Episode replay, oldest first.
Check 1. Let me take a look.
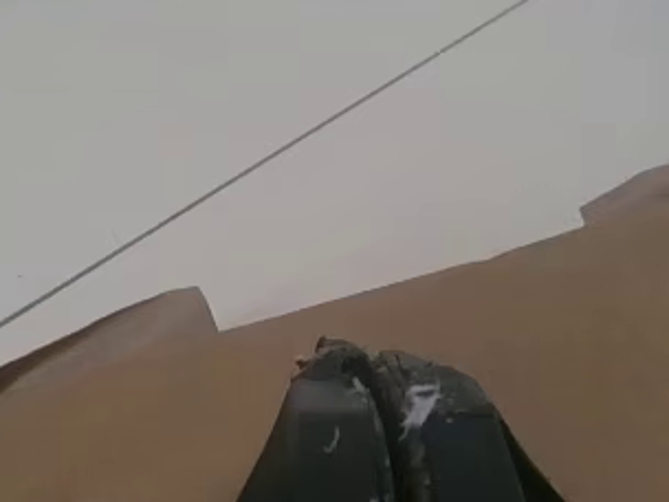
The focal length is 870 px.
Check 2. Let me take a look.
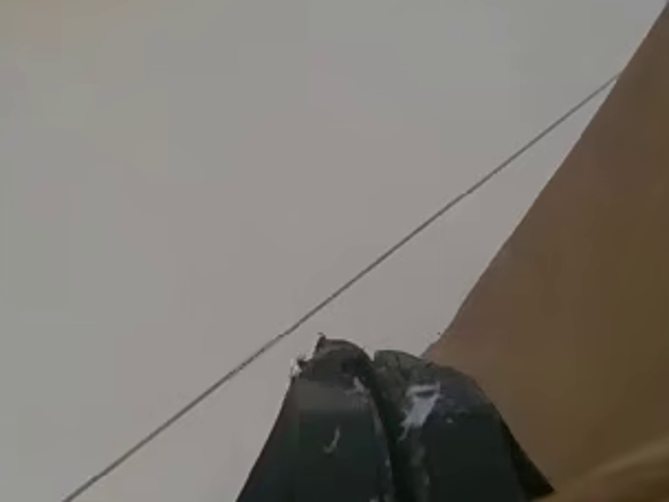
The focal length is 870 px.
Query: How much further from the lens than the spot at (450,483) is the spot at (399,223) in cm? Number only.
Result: 29.0
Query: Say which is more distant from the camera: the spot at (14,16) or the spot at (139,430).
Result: spot at (14,16)
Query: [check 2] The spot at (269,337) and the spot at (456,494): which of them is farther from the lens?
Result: spot at (269,337)
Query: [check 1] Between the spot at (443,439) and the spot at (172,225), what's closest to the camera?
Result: spot at (443,439)
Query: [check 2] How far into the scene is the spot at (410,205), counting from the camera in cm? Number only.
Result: 36.2
